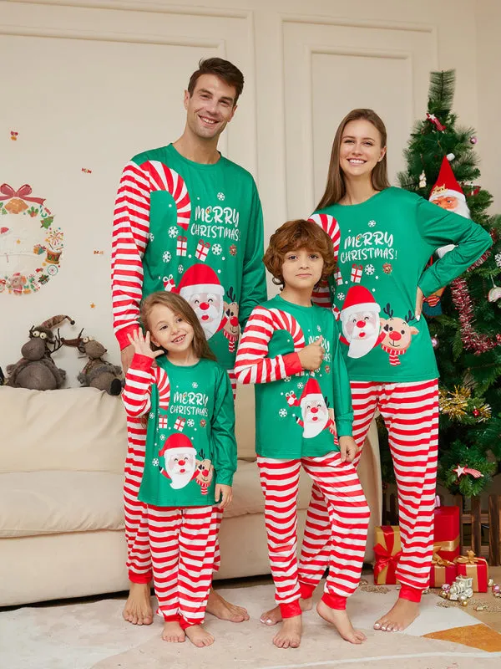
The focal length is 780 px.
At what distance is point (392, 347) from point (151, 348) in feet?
2.22

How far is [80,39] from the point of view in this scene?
11.0 feet

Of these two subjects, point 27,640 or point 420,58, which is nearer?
point 27,640

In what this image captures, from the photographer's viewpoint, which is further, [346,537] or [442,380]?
[442,380]

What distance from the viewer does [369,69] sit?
373 cm

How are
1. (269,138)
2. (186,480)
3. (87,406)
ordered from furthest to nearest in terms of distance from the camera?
1. (269,138)
2. (87,406)
3. (186,480)

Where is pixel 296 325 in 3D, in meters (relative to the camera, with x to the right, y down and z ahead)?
(0.13, -0.02, 2.10)

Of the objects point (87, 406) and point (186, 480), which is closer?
point (186, 480)

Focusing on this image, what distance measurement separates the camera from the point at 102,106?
11.1 ft

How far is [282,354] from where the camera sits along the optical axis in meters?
2.09

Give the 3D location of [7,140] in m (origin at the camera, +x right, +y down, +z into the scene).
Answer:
(-1.03, -0.83, 3.30)

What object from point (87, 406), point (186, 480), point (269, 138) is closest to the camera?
point (186, 480)

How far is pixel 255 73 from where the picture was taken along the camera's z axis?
3.56m

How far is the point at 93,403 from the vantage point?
301cm

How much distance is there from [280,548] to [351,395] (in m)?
0.46

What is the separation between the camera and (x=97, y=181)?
3395mm

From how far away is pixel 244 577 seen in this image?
2.77 metres

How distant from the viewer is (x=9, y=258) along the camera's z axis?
10.9ft

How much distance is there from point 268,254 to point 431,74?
153 cm

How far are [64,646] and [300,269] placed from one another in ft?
3.98

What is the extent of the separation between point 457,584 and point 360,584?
13.3 inches

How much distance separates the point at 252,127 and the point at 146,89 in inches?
19.7

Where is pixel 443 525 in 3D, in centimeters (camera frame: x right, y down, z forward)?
(67, 66, 269)
